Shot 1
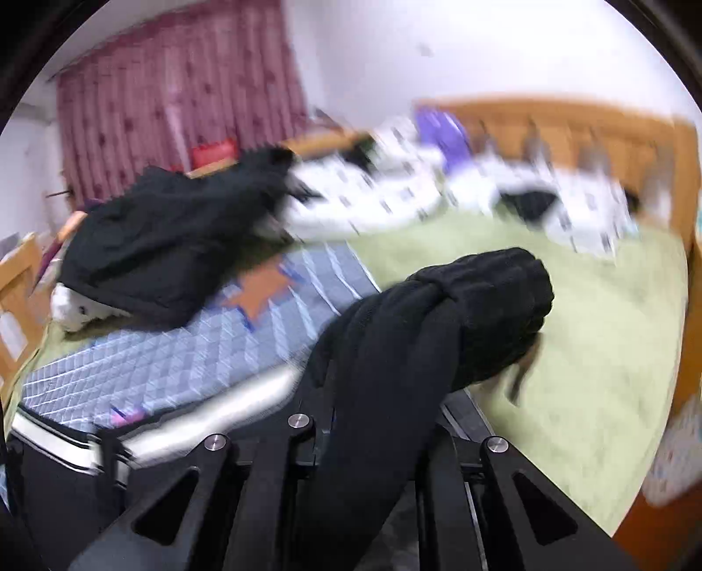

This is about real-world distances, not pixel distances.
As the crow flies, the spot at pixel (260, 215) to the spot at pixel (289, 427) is 53 centimetres.
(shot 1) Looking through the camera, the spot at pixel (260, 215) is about 52 centimetres away.
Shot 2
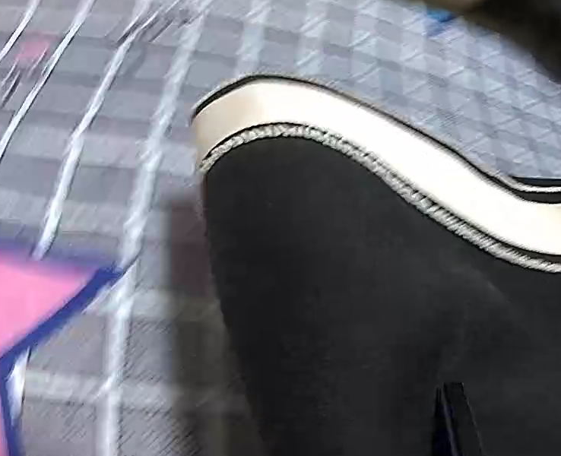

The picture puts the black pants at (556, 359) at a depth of 13 centimetres.
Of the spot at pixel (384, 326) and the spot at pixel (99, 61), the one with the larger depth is the spot at pixel (99, 61).
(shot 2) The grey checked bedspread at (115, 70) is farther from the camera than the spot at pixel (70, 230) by 7 centimetres.
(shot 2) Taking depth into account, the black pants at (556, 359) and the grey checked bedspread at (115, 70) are 27 centimetres apart.
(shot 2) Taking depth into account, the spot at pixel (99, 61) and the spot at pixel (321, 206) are 21 centimetres apart.
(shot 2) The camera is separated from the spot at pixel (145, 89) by 26 centimetres.
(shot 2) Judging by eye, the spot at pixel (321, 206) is 14 centimetres from the camera.
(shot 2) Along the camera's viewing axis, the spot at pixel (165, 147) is 24 centimetres out.
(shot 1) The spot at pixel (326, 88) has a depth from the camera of 182 centimetres.
